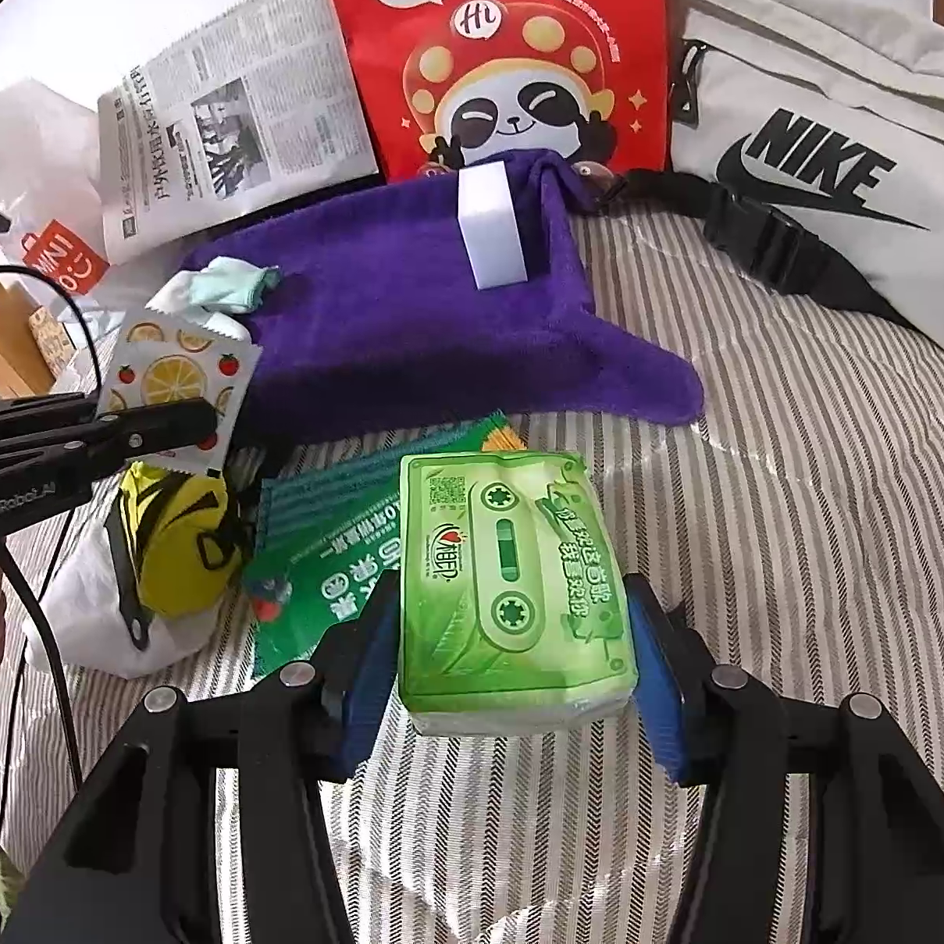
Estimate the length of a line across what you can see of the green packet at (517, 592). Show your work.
Real size ≈ 5.0 cm
Edge pixels: (401, 596), (623, 590)
Apparent size = √((623 − 401)² + (596 − 590)²) = 222 px
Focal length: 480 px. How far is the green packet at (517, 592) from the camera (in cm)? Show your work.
Depth = focal length × real size / apparent size = 480 × 5.0 / 222 = 10.8 cm
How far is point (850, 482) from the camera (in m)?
0.172
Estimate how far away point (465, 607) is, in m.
0.101
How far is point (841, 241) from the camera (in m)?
0.215
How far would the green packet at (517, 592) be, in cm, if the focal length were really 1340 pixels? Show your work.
Depth = focal length × real size / apparent size = 1340 × 5.0 / 222 = 30.2 cm
